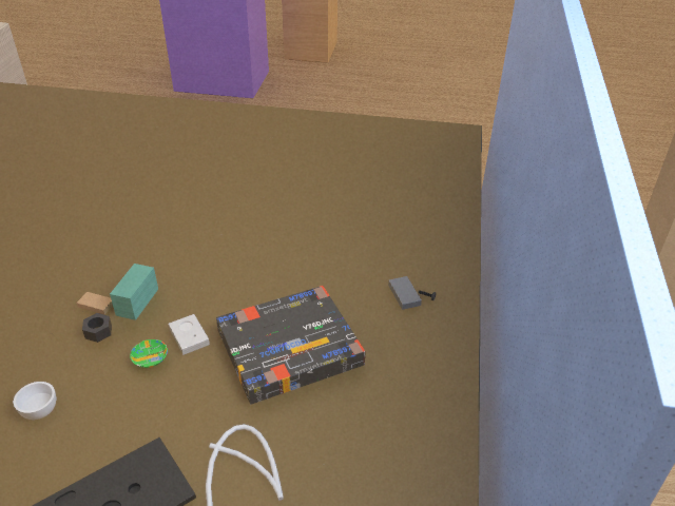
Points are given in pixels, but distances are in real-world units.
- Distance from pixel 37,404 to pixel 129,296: 20.0 centimeters
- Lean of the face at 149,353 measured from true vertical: 89 degrees
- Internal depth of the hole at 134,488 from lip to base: 0.7 centimeters
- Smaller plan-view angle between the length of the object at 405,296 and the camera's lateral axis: 72 degrees
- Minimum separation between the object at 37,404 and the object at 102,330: 10.3 centimeters
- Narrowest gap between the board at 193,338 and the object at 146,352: 1.8 centimeters
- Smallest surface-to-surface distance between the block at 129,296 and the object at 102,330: 2.0 centimeters
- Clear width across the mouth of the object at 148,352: 5.1 centimeters
